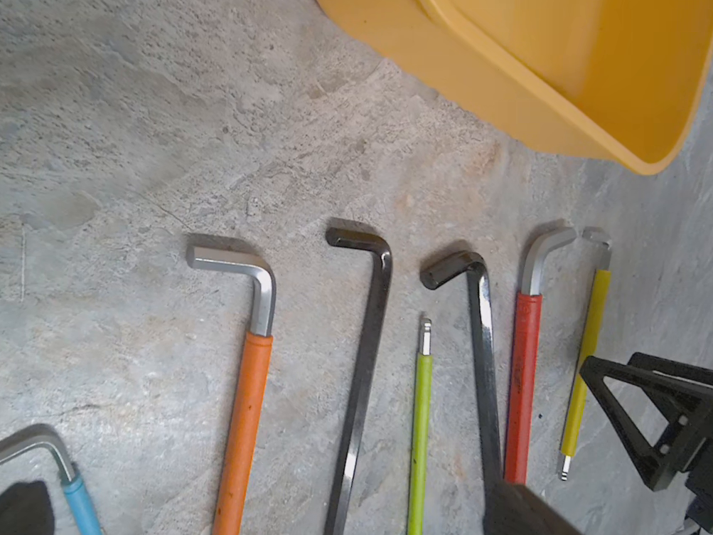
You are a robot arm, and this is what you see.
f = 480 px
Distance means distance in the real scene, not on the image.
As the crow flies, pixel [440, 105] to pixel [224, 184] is 12.6 cm.
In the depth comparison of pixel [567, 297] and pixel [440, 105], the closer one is pixel [440, 105].
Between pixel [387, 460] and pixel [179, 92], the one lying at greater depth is pixel [387, 460].
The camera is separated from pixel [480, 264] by 28.1 cm.
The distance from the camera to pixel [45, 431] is 14.9 cm.
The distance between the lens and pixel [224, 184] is 17.6 cm.
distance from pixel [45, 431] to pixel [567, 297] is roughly 34.6 cm
